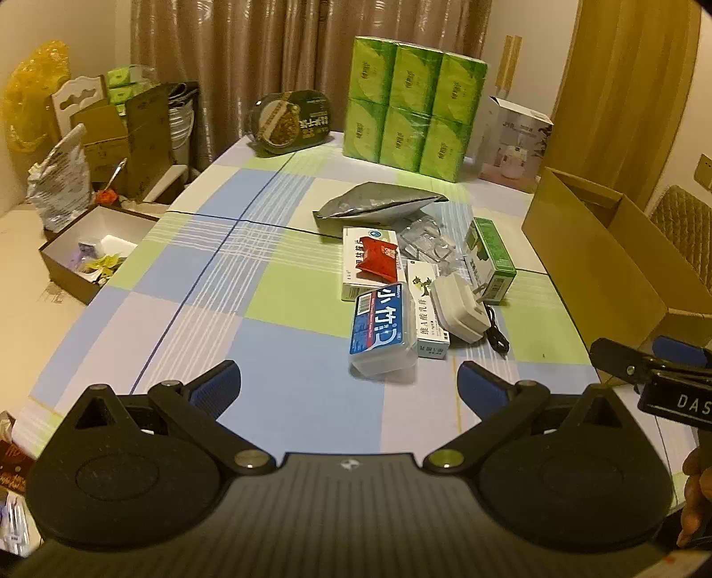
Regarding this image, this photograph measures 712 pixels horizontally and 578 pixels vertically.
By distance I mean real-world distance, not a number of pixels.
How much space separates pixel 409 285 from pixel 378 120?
40.4cm

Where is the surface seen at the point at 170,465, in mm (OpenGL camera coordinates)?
(-36, -36, -52)

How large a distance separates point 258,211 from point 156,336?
252 millimetres

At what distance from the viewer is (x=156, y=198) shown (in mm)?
1127

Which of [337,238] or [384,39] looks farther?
[384,39]

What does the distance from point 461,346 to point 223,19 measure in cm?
172.7

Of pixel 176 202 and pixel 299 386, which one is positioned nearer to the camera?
pixel 299 386

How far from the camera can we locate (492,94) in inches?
41.26

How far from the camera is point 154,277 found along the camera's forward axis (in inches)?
13.83

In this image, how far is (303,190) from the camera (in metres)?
0.538

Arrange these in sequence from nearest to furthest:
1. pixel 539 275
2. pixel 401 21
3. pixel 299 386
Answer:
pixel 299 386 < pixel 539 275 < pixel 401 21

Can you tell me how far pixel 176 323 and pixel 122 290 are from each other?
0.098 meters

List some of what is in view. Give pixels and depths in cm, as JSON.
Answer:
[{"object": "white box", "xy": [352, 271], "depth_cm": 36.4}, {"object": "green box", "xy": [492, 258], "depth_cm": 36.8}, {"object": "white charger", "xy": [459, 307], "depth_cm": 30.6}, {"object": "cardboard box", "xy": [596, 254], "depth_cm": 33.5}, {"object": "red sachet", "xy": [378, 262], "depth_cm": 35.8}, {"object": "silver pouch", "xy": [378, 205], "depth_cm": 43.7}]

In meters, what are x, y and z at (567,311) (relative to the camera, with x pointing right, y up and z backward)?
(0.306, -0.038, -0.396)

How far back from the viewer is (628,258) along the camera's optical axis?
0.910 feet

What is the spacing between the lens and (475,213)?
560 millimetres

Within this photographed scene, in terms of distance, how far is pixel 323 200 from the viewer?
52.1cm

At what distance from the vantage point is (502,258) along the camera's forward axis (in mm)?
369
